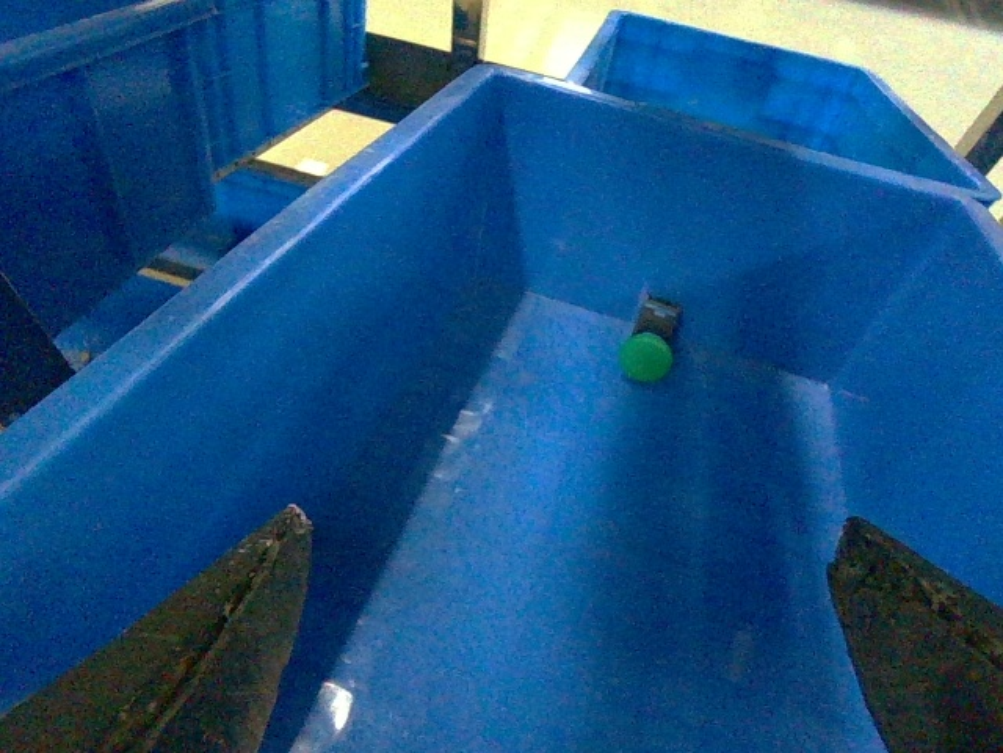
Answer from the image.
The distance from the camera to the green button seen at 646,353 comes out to 45.2 cm.
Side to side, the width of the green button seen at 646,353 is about 3.8 cm.
